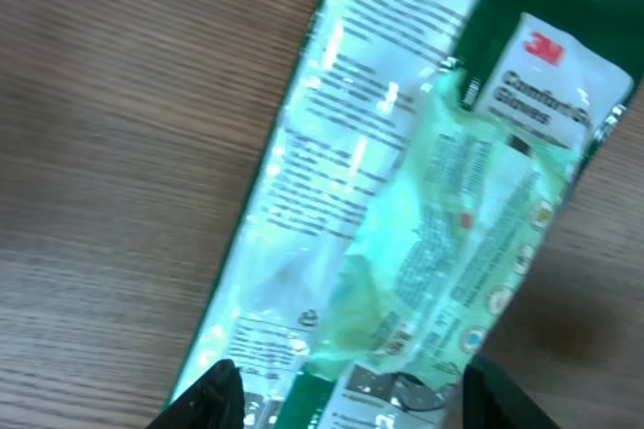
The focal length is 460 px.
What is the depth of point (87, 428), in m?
0.218
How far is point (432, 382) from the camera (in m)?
0.205
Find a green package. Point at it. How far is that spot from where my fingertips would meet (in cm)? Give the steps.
Where the fingertips would meet: pixel (350, 384), depth ≈ 9.5 cm
Green package: pixel (475, 61), depth ≈ 18.1 cm
Ahead = object depth - fingertip depth = 18.1 - 9.5 = 8.6 cm
Right of the fingertips ≈ 4.8 cm
Down from the fingertips ≈ -9.6 cm
Straight-line distance = sqrt(ahead^2 + right^2 + down^2) = sqrt(8.6^2 + 4.8^2 + (-9.6)^2) = 13.8 cm
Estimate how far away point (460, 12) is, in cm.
17.6
